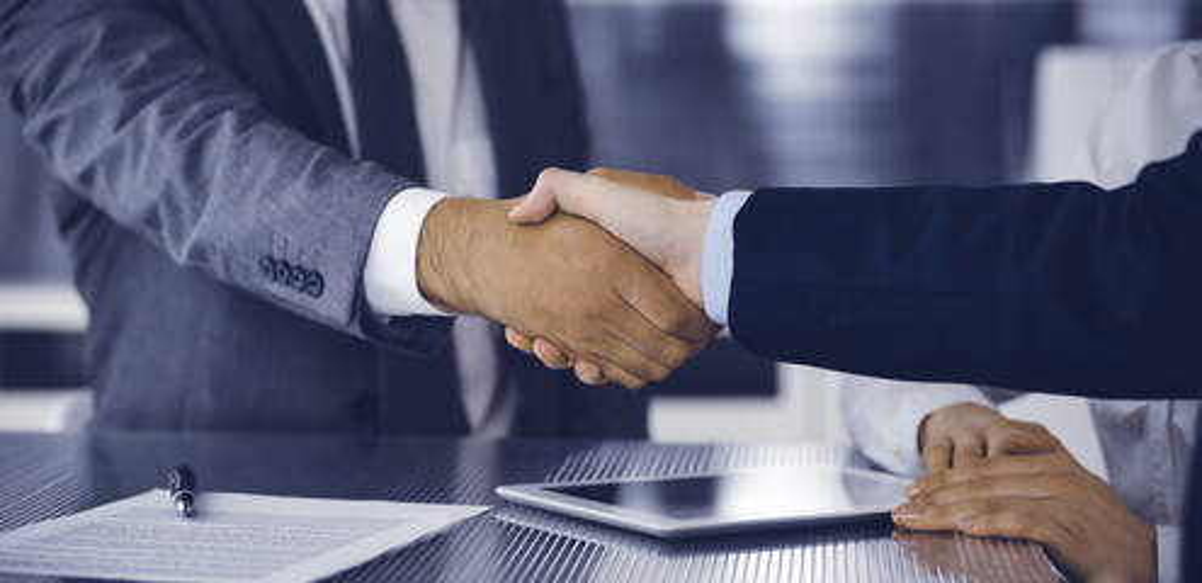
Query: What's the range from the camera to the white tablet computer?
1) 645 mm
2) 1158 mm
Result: 2) 1158 mm
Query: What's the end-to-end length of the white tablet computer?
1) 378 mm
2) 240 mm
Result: 2) 240 mm
